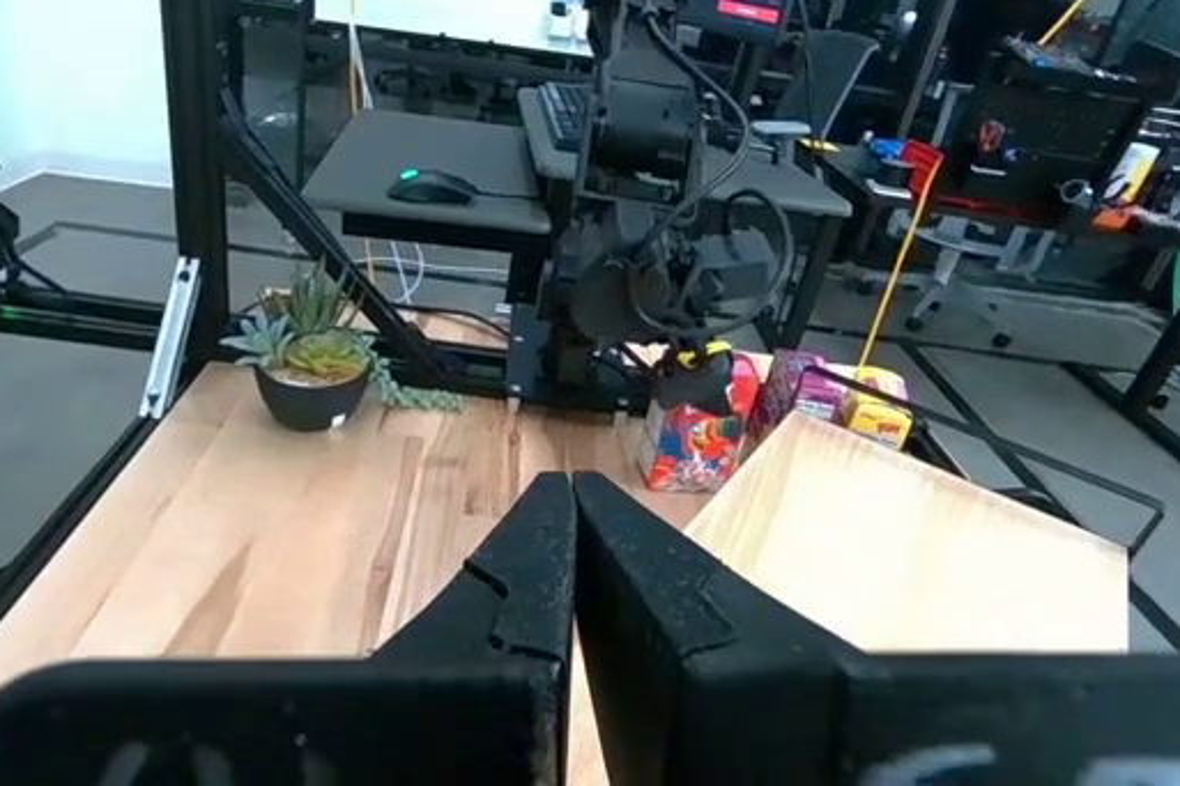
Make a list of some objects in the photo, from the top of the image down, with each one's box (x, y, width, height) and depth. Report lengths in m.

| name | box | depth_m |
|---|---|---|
| office chair | [752, 30, 127, 133] | 3.238 |
| black computer mouse | [386, 168, 92, 37] | 1.101 |
| potted succulent plant | [223, 267, 242, 165] | 0.637 |
| yellow snack box | [840, 368, 73, 82] | 0.601 |
| wooden board | [568, 416, 561, 370] | 0.396 |

